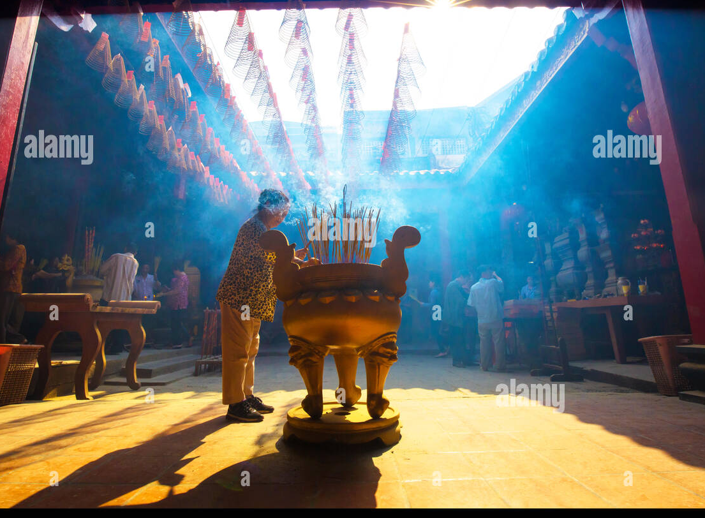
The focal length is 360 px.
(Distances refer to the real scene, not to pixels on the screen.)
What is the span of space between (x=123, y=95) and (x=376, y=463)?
5.12m

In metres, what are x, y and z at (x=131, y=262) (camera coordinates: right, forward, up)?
(-3.56, 5.64, -0.06)

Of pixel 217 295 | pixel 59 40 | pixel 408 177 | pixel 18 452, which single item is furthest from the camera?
pixel 408 177

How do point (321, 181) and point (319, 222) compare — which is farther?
point (321, 181)

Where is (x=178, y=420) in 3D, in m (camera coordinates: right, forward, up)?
(-1.27, 2.55, -1.18)

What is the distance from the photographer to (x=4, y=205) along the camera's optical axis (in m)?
3.27

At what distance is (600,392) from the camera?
364 centimetres

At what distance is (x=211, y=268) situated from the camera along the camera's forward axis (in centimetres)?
1081

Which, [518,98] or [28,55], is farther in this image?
[518,98]

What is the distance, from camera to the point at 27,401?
3.26 m

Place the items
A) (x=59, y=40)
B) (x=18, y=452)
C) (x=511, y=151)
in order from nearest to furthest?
(x=18, y=452) < (x=59, y=40) < (x=511, y=151)

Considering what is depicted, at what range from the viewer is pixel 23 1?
11.4 ft

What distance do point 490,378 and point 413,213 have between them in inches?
255

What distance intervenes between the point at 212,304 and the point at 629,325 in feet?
31.5

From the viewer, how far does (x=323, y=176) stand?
26.9ft

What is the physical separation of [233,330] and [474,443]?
5.72 feet

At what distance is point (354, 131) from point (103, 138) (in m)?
6.30

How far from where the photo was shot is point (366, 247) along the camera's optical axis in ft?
7.93

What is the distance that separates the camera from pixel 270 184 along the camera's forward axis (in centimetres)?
883

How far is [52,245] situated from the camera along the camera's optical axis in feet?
24.8

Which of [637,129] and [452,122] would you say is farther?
[452,122]

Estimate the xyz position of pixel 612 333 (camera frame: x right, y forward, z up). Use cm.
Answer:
(370, 521, -107)

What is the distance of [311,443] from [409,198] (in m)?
9.18
